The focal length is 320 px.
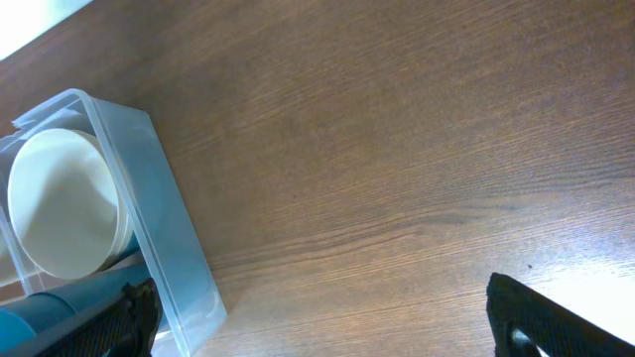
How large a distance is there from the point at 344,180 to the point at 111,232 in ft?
1.026

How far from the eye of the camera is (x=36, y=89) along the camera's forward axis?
477 mm

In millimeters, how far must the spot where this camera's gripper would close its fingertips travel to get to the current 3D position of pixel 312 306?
308

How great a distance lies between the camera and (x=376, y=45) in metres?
0.339

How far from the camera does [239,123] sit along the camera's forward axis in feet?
1.274

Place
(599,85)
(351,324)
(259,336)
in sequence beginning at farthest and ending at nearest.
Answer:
(259,336) → (351,324) → (599,85)

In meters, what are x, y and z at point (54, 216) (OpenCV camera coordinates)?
(-0.332, 0.050, 0.407)

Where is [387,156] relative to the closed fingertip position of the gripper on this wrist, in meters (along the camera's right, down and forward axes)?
(0.078, -0.057, 0.248)

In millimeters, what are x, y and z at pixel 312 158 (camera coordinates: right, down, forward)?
(-3, -22, 366)

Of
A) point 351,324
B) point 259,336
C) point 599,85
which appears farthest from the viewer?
point 259,336

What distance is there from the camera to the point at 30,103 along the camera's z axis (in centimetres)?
48.2

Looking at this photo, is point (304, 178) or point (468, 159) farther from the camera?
point (304, 178)

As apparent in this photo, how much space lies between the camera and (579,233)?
0.984 feet

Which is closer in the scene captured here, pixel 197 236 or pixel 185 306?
pixel 185 306

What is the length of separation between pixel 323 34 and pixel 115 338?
0.342 m

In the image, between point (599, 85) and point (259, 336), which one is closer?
point (599, 85)

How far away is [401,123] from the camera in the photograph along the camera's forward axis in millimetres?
337

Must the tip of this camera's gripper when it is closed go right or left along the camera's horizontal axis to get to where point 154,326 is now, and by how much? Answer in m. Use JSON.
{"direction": "left", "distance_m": 0.048}

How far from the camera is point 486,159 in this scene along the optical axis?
317mm

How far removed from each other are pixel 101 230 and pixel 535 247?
50.8 centimetres

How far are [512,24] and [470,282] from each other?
0.256m

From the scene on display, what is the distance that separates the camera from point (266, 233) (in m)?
0.388

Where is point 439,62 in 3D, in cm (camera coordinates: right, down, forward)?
(12.5, -11.5, 32.3)

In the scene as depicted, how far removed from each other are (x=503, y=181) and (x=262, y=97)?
0.273m

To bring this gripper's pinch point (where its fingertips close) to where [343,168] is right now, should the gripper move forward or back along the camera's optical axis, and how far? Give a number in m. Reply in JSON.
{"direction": "forward", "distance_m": 0.262}

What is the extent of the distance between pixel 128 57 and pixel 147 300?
435 mm

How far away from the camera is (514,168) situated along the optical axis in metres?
0.311
